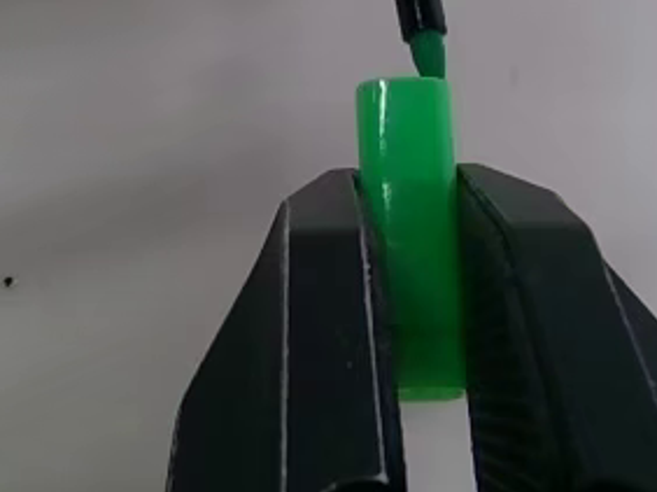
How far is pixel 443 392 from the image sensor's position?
9.3 centimetres

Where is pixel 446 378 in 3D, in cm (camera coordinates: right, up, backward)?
(1.1, -1.3, -9.2)

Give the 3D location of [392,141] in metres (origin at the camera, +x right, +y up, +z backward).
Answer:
(0.007, 0.011, -0.097)

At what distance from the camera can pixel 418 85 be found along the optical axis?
0.10 metres

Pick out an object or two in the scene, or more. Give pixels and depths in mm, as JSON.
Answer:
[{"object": "green cap", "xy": [408, 190], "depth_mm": 96}]

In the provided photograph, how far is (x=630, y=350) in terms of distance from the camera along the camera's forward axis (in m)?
0.07

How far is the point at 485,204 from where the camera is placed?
3.36 inches

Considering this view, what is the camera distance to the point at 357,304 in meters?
0.07

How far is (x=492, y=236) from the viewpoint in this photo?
0.08 meters

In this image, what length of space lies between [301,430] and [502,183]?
0.04 m

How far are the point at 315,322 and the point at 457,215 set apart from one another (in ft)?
0.10

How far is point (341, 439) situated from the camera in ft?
0.21

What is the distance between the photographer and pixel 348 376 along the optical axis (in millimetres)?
67
